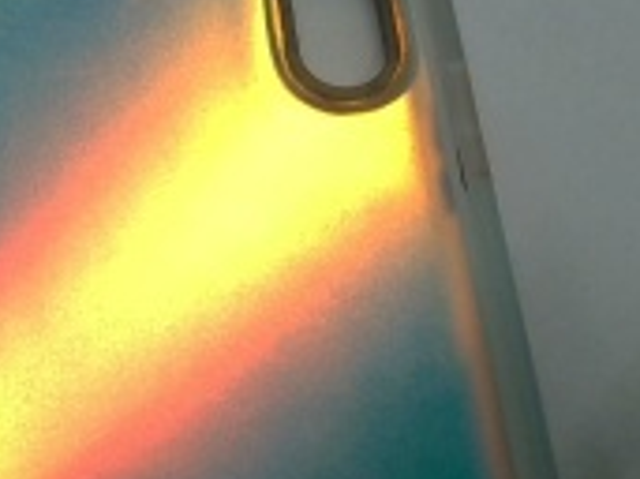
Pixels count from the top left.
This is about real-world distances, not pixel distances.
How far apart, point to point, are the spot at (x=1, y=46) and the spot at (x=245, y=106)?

roughly 3.5 centimeters

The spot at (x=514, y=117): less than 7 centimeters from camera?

no

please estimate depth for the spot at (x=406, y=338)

I'd say 10.8 centimeters.

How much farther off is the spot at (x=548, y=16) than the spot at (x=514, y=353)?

It's 2.1 centimeters farther away.

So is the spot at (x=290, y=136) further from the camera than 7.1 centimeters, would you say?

yes

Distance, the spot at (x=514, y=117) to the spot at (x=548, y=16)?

Straight line: 1.9 centimeters.

